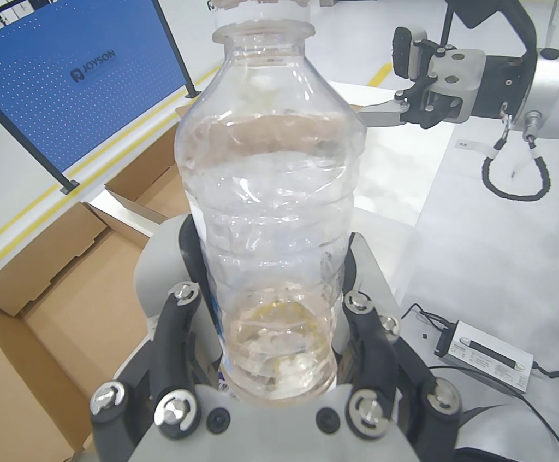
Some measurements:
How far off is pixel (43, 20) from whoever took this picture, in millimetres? 1532
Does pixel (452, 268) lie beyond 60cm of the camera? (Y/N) Y
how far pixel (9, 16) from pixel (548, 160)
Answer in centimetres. 334.6
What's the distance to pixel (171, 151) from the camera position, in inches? 22.1
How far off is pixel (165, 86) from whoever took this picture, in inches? 94.9
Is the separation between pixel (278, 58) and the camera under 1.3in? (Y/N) N
